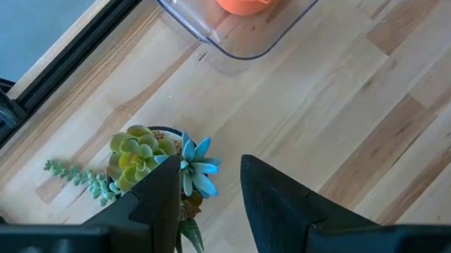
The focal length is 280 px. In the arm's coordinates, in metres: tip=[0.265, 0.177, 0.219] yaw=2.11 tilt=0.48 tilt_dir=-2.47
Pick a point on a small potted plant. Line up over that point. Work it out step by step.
Small potted plant: at (144, 145)
Going straight down, the gripper lands at: (211, 162)
Offset right in the picture ≈ -0.062 m
Offset up in the picture ≈ 0.016 m
Picture right, in the arm's axes = (cos(yaw), sin(yaw)) = (cos(2.11), sin(2.11)) = (-0.513, 0.858)
Picture up, in the arm's axes = (-sin(yaw), cos(yaw)) = (-0.858, -0.513)
Move = offset right · picture right + offset up · picture up = -0.062 · (-0.513, 0.858) + 0.016 · (-0.858, -0.513) = (0.018, -0.061) m
Target = tip + move = (0.265, 0.177) + (0.018, -0.061) = (0.283, 0.116) m
Distance to move = √(0.018² + (-0.061)²) = 0.064 m
Lined up before the move (within 0.02 m)? 0.064 ≥ 0.02, so no
